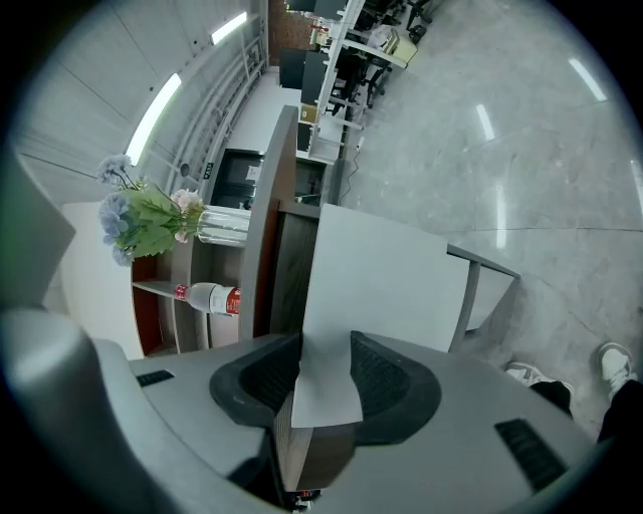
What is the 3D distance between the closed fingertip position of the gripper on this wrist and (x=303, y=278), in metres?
0.06

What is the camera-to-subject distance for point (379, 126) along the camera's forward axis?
4.513 feet

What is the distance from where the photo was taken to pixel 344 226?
10.3cm

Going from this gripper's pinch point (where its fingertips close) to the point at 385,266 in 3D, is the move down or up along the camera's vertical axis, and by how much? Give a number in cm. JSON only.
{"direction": "up", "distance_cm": 4.6}

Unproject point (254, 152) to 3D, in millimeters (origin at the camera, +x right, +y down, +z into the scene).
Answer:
(-1515, -2268, 2731)

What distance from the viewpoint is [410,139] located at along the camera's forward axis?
0.88m

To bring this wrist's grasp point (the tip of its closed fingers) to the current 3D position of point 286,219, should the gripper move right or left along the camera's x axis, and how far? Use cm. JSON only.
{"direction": "left", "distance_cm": 2.9}

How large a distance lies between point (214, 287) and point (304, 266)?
235 millimetres

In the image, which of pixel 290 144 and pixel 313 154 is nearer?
pixel 290 144

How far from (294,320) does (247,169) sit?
3.64 metres

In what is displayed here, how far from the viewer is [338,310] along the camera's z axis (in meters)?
0.10

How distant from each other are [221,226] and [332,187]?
2855 mm

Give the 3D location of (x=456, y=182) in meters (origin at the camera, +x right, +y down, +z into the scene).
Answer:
(0.635, -0.358, 0.547)

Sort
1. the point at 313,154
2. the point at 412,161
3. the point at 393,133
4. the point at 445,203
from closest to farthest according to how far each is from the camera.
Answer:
the point at 445,203, the point at 412,161, the point at 393,133, the point at 313,154

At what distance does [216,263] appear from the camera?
47.8cm

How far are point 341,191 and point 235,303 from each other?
9.166ft

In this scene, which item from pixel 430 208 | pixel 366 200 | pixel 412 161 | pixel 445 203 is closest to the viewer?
pixel 445 203

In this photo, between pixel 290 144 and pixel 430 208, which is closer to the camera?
pixel 290 144

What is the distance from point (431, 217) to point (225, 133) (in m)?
4.00

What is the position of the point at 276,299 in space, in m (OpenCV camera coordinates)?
(-0.047, 0.043, 0.143)

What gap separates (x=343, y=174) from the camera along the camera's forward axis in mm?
2641

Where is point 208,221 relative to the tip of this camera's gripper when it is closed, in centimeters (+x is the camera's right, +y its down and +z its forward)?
(-17.9, -10.9, 9.9)

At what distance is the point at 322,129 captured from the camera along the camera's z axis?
107.22 inches

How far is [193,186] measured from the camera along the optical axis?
2.13 meters

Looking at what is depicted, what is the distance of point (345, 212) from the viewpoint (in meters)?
0.10

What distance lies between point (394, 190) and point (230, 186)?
3.18m

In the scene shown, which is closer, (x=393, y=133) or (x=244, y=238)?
(x=244, y=238)
